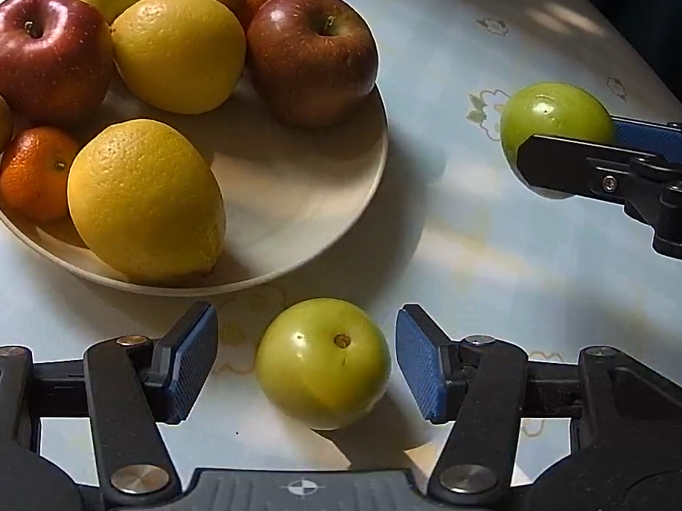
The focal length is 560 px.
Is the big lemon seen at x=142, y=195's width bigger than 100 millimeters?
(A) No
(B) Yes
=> A
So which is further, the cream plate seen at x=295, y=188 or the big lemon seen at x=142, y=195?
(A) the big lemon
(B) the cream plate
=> B
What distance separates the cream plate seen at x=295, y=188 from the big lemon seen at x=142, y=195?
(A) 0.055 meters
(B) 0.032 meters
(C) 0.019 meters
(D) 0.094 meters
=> D
